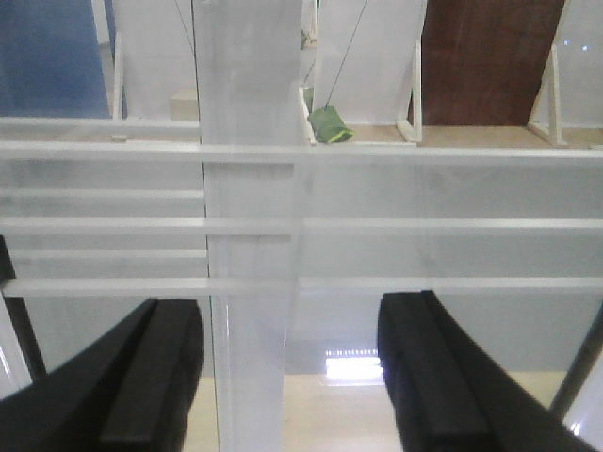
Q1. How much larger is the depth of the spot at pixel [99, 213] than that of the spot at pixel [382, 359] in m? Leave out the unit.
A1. 0.288

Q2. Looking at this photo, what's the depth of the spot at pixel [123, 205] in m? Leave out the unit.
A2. 0.404

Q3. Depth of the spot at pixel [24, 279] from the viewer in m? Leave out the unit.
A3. 0.440

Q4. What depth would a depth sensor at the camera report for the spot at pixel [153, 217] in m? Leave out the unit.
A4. 0.405

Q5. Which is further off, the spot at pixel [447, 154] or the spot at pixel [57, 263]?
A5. spot at pixel [57, 263]

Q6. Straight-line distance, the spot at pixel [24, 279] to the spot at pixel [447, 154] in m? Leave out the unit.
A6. 0.395

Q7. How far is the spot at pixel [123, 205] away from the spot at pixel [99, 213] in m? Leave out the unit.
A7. 0.022

